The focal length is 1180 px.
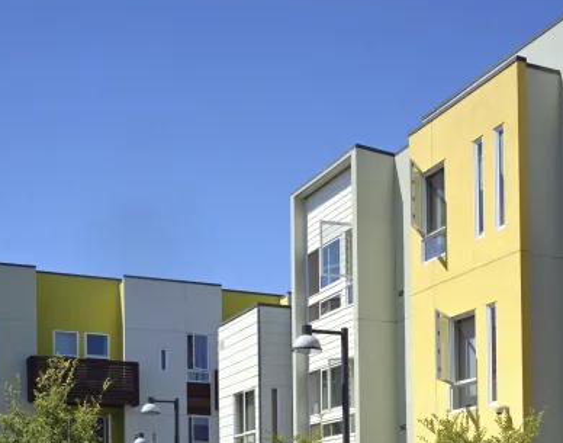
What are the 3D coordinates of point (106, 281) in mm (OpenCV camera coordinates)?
(-6878, 2405, 47853)

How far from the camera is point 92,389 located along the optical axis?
145 ft

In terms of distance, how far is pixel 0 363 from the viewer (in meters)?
44.5

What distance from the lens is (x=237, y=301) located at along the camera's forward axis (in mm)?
50024

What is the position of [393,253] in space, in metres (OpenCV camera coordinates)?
(2.57, 0.72, 26.93)

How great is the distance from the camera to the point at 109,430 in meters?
45.9

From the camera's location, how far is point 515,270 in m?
20.2

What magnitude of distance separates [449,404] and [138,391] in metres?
24.6

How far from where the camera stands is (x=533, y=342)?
20.1 meters

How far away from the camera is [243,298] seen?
50290 millimetres

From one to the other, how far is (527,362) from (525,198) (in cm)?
287

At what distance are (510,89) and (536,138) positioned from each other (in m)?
0.98

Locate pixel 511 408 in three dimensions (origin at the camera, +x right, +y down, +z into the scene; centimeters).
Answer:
(399, 325, 2003)

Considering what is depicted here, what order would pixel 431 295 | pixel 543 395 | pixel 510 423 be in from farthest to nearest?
pixel 431 295, pixel 543 395, pixel 510 423

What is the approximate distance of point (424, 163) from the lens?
959 inches

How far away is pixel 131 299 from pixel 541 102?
93.0ft

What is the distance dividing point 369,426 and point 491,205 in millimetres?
6878

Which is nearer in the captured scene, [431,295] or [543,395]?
[543,395]

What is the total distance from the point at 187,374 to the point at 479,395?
26389 mm

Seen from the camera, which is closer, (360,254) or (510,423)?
(510,423)

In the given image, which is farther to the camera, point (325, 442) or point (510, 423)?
point (325, 442)

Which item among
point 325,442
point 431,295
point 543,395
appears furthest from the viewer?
point 325,442

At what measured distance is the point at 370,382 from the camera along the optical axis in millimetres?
26219
